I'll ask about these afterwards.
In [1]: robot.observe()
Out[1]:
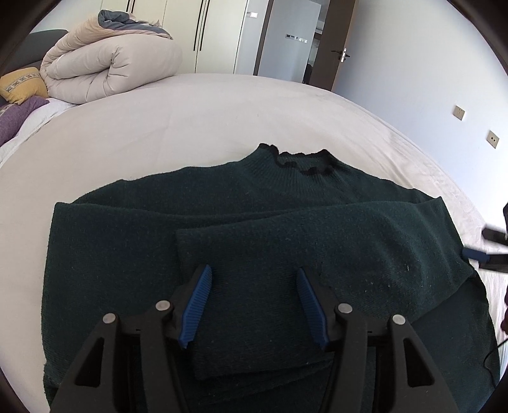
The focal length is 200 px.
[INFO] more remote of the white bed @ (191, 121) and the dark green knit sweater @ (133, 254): white bed
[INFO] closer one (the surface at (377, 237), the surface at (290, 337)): surface at (290, 337)
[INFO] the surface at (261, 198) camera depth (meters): 0.16
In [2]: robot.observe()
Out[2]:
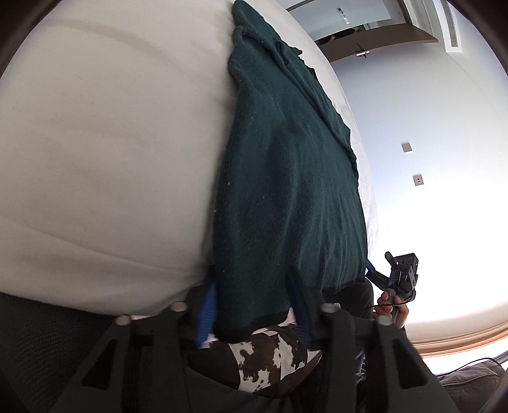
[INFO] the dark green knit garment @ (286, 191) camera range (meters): 0.15
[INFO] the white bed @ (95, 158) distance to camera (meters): 0.06
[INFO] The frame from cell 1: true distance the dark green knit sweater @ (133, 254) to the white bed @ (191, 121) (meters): 0.25
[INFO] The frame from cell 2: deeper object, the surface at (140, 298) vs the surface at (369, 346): surface at (140, 298)
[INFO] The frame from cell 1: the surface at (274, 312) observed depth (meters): 0.10
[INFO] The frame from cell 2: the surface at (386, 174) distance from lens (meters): 1.27
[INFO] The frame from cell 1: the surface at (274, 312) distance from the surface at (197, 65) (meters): 2.04
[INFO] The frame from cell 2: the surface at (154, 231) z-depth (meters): 0.08
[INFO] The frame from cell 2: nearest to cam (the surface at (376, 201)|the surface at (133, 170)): surface at (133, 170)
